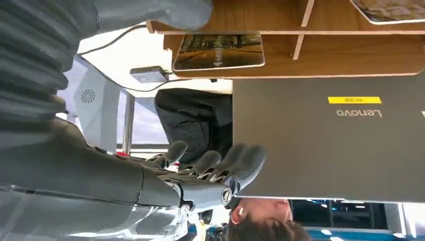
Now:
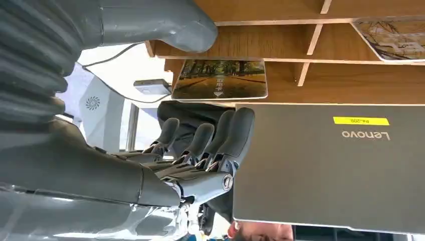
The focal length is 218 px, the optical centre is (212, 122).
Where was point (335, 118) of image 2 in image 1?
[329, 98]
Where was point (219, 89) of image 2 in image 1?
[218, 59]
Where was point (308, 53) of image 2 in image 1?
[302, 25]
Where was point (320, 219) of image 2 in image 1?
[316, 192]
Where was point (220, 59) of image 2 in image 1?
[217, 34]
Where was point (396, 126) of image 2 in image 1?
[388, 104]
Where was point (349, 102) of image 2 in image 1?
[342, 73]
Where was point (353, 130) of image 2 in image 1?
[346, 109]
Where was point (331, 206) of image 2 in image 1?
[327, 180]
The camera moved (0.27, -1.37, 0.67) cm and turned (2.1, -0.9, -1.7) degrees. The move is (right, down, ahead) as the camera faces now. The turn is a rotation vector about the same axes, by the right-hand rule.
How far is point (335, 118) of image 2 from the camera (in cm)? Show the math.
Same point in image 1: (329, 98)
Lens distortion: small
Without the rotation = (329, 98) rotated by (-2.1, 0.9, 1.7) degrees = (334, 109)
Shift in y = 109 − 118 = -9 px, too small to triangulate
Depth by eye ≈ 31.6 cm
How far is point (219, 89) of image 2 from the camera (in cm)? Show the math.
Same point in image 1: (218, 59)
Lens distortion: small
Without the rotation = (218, 59) rotated by (-2.1, 0.9, 1.7) degrees = (223, 68)
Shift in y = 68 − 89 = -21 px
Pixels from centre = 68 − 122 = -54 px
Depth = (focal length × move down − pixels from centre × move ahead) ÷ shift = (218 × (-1.37) − (-54) × 0.67) ÷ (-21) = (-298.66 − (-36.18)) ÷ (-21) = -262.48 ÷ (-21) = 12.5 cm
